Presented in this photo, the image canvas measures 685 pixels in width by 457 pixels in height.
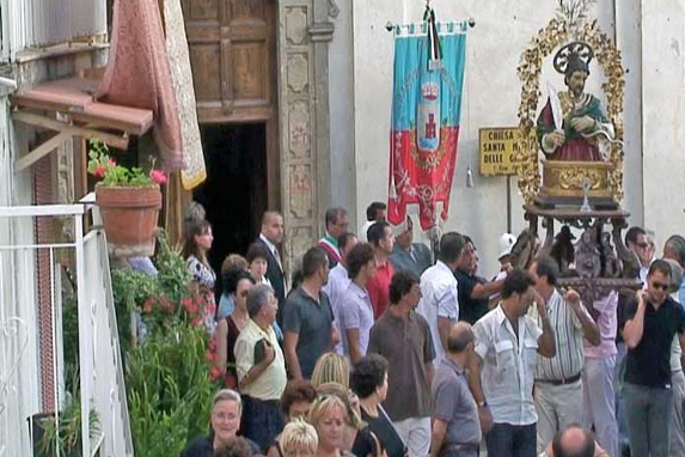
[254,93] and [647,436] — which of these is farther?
[254,93]

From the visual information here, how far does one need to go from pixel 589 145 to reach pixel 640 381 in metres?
3.63

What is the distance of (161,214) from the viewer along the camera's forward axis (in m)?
19.1

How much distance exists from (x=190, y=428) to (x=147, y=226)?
3.86 feet

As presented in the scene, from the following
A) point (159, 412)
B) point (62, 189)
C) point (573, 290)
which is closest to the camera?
point (159, 412)

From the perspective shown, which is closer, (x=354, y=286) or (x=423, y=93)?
(x=354, y=286)

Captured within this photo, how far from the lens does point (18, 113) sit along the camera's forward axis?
1227 centimetres

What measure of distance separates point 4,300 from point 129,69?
88.1 inches

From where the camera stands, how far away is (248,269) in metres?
13.4

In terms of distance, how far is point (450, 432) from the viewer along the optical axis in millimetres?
11885

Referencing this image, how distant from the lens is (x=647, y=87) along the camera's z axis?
773 inches

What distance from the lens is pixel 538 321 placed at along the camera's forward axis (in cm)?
1324

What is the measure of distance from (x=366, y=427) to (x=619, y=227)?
625cm

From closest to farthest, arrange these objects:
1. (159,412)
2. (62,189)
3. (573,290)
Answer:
(159,412) → (573,290) → (62,189)

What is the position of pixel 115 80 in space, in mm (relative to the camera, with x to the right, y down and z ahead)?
(-1415, -920, 12628)

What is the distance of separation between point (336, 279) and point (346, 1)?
5.89 m

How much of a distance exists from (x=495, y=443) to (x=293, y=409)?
3.06 metres

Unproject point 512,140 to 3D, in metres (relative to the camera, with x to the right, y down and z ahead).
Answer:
(1.63, -0.84, 19.34)

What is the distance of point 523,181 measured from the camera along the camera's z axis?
1712cm

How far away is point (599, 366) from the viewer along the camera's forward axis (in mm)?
13541

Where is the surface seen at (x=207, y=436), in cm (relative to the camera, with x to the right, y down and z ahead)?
(-71, 109, 1070)

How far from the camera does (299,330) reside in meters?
12.9

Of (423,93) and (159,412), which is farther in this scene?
(423,93)
